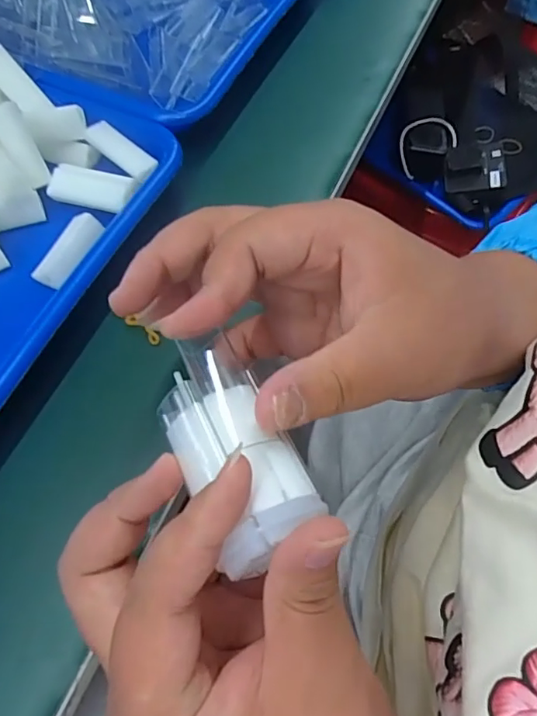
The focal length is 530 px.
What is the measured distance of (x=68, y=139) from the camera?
0.314m

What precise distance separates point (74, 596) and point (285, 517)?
7.9 cm

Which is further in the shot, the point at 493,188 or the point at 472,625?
the point at 493,188

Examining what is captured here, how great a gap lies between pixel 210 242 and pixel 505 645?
17.3cm

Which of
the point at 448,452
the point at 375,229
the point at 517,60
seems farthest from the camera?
the point at 517,60

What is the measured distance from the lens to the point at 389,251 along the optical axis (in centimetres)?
19.8

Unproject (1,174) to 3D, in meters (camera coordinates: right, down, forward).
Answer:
(-0.147, -0.101, 0.288)

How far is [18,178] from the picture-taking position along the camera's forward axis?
0.944 ft

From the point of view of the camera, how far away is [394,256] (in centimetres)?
19.9

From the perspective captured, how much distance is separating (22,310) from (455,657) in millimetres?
256

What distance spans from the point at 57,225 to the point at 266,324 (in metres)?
0.145

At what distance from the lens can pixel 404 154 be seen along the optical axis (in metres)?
0.674

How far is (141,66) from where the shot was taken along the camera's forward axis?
350 millimetres

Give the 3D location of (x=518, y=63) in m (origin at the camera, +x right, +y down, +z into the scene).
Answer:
(0.372, -0.438, 0.775)

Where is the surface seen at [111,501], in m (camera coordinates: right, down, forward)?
(-0.053, 0.048, 0.178)

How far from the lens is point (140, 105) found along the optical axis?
1.067ft

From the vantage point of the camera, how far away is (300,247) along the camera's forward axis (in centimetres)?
19.5

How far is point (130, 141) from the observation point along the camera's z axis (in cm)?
31.6

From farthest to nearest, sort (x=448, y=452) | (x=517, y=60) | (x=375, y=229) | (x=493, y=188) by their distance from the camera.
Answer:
(x=517, y=60)
(x=493, y=188)
(x=448, y=452)
(x=375, y=229)

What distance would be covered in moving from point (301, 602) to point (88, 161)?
284mm

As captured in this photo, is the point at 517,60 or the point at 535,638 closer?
the point at 535,638

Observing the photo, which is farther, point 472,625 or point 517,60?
point 517,60

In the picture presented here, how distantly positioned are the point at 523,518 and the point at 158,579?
12.0 centimetres
